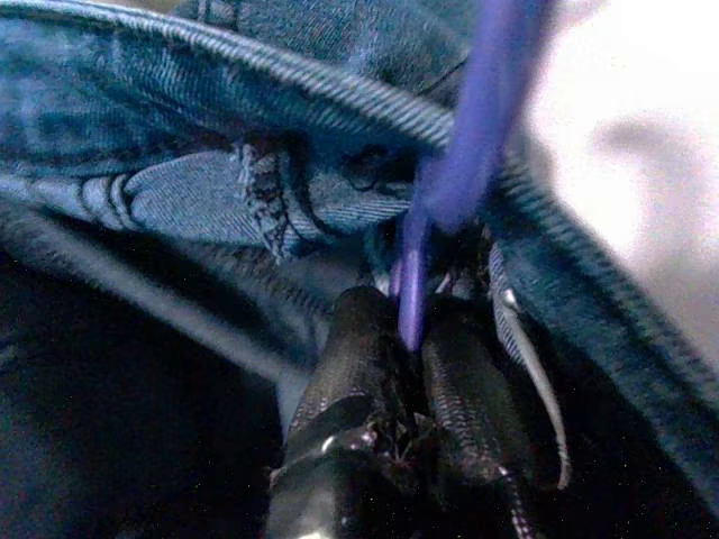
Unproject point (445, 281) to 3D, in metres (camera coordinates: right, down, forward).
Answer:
(0.018, 0.003, 0.094)

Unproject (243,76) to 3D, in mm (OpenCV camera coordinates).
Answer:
(-17, -28, 65)

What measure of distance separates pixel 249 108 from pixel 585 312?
0.060m

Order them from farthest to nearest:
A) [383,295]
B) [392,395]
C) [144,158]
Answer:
[144,158] > [383,295] > [392,395]

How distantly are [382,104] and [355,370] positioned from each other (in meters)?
0.036

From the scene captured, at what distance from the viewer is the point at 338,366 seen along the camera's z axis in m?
0.063

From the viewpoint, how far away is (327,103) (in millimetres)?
62

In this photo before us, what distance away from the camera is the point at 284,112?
0.070 m

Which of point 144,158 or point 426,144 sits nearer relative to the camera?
point 426,144

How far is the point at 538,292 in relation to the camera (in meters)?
0.067

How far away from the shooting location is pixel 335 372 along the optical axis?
0.205 feet

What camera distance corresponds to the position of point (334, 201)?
0.287ft

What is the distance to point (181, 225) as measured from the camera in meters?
0.107

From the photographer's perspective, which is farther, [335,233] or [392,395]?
[335,233]

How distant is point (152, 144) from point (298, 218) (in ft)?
0.129

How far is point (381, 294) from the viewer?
81 mm

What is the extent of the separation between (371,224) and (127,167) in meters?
0.063
